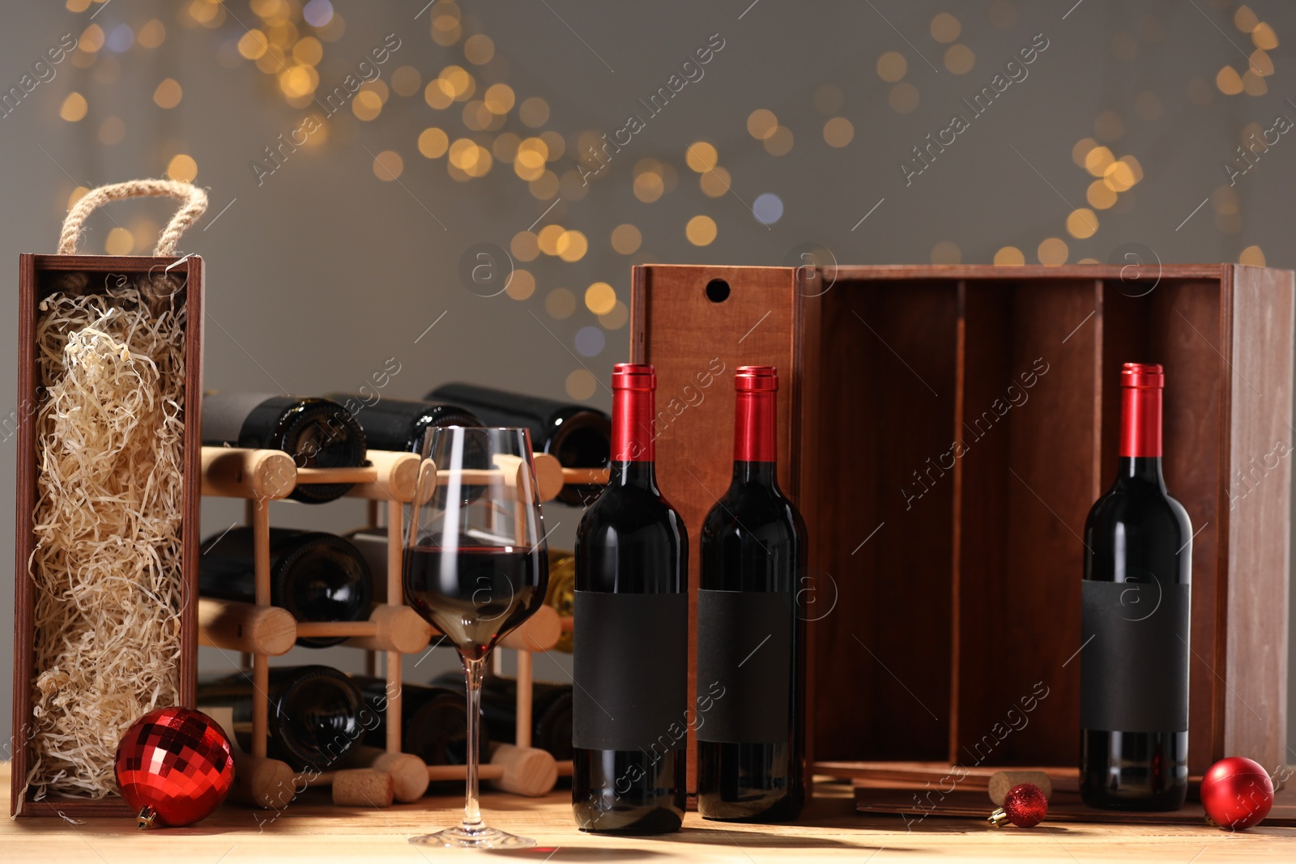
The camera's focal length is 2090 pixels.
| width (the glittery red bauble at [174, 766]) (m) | 0.075 |
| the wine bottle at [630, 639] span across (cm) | 6.9 |
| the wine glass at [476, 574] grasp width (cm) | 8.7 |
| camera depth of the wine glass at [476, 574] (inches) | 49.3 |
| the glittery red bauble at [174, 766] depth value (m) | 1.323 |
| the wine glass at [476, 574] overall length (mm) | 251 |
